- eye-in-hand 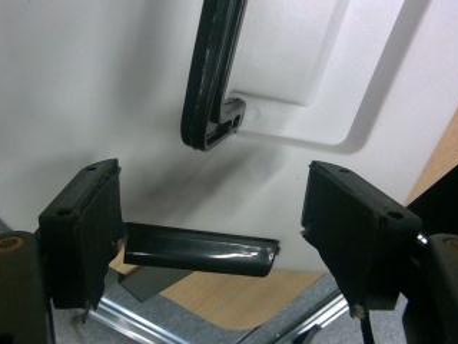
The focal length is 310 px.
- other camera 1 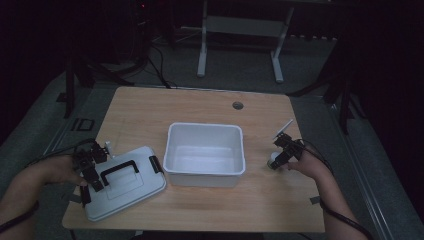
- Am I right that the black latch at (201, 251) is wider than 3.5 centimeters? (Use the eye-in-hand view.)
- no
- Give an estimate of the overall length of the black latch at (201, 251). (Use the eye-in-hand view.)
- Based on the photo, the length of the black latch at (201, 251) is estimated at 6.5 centimeters.
